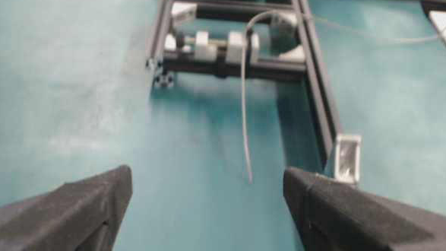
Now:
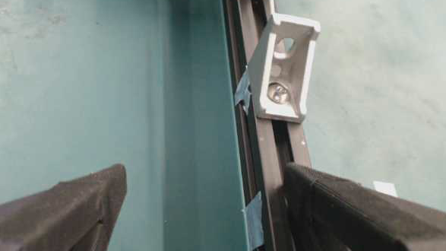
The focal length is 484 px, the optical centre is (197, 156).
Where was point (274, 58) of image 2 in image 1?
[340, 155]
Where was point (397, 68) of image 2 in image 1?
[425, 150]
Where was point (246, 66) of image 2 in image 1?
[327, 160]
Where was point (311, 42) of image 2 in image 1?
[358, 146]
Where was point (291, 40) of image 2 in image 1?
[347, 147]
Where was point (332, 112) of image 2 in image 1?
[382, 179]
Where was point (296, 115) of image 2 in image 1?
[353, 181]
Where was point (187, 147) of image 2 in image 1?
hidden
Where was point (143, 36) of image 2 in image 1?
[272, 146]
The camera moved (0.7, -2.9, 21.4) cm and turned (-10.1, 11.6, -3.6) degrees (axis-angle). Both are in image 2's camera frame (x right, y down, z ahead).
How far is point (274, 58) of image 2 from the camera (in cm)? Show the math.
Same point in image 1: (340, 155)
Lens distortion: small
Without the rotation = (340, 155) rotated by (10.1, -11.6, 3.6) degrees = (242, 76)
Shift in x = 242 − 274 = -32 px
Pixels from centre = 242 − 197 = 45 px
Depth = (focal length × move right − pixels from centre × move ahead) ÷ shift = (484 × 0.7 − 45 × 21.4) ÷ (-32) = (338.8 − 963) ÷ (-32) = -624.2 ÷ (-32) = 19.5 cm
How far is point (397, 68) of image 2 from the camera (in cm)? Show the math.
Same point in image 1: (425, 150)
Lens distortion: small
Without the rotation = (425, 150) rotated by (10.1, -11.6, 3.6) degrees = (319, 78)
Shift in x = 319 − 397 = -78 px
Pixels from centre = 319 − 197 = 122 px
Depth = (focal length × move right − pixels from centre × move ahead) ÷ shift = (484 × 0.7 − 122 × 21.4) ÷ (-78) = (338.8 − 2610.8) ÷ (-78) = -2272 ÷ (-78) = 29.1 cm
